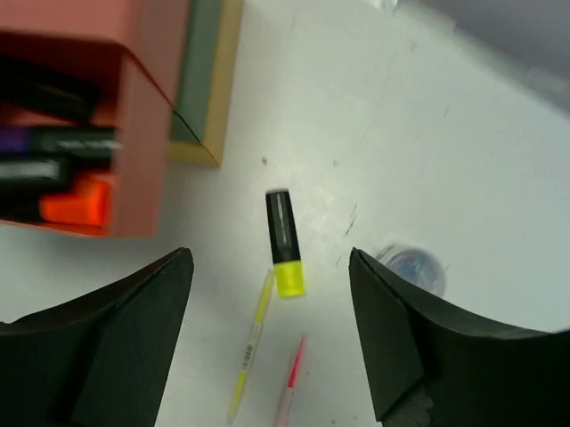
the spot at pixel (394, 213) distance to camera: 359 millimetres
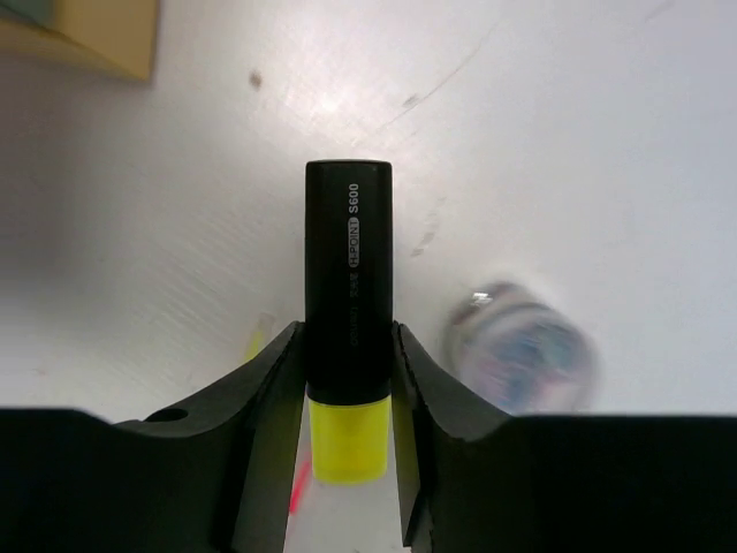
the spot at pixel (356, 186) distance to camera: 125 millimetres
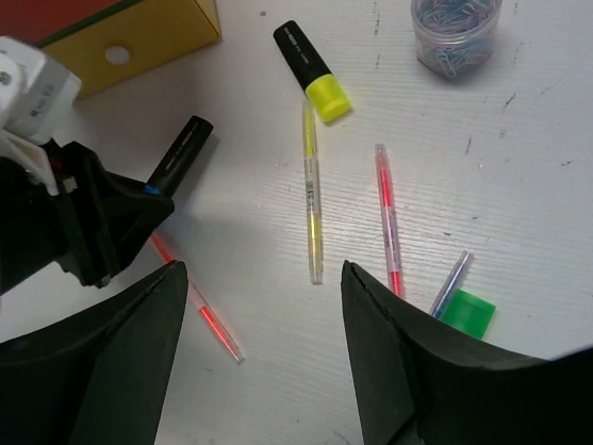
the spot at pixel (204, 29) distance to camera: 383 millimetres
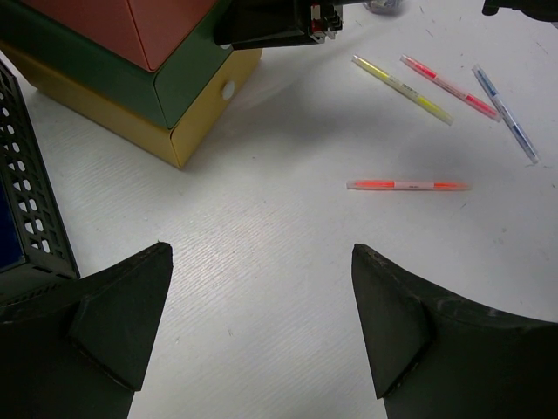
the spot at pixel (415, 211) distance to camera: 390 millimetres
